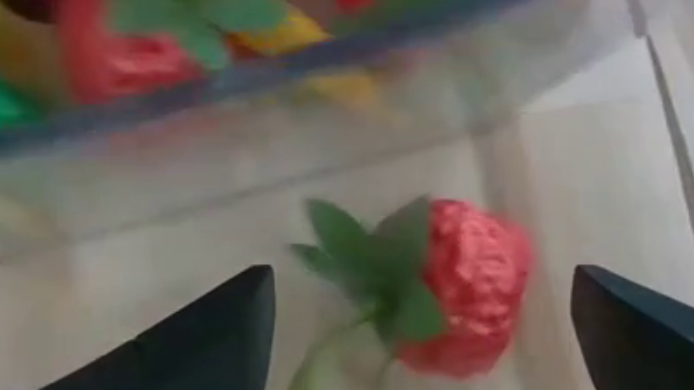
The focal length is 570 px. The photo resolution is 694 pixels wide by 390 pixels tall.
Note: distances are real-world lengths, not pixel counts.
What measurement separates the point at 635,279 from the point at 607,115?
36 mm

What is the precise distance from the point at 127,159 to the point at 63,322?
3.7 cm

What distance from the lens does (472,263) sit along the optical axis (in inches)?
3.73

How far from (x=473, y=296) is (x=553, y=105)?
0.053 metres

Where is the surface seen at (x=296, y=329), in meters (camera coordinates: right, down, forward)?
(-0.010, 0.028, 0.121)

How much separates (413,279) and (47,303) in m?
0.080

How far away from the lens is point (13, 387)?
0.122 m

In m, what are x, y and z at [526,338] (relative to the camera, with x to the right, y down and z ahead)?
(0.038, 0.030, 0.118)

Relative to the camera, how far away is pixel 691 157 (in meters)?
0.120

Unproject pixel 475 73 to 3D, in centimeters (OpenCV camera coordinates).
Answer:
(2.9, -2.7, 12.5)

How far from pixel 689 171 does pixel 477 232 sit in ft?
0.195

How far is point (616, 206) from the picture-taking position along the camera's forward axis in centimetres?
12.0

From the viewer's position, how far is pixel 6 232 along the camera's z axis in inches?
4.97

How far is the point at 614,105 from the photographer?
0.123 metres

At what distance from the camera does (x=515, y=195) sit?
0.399 ft

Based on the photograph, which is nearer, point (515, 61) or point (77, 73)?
point (77, 73)

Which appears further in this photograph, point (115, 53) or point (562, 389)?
point (562, 389)

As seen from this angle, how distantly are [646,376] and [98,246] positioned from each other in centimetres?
10.8

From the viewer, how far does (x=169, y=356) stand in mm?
70

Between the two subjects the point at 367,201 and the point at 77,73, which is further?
the point at 367,201

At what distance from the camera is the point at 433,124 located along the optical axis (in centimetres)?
12.4
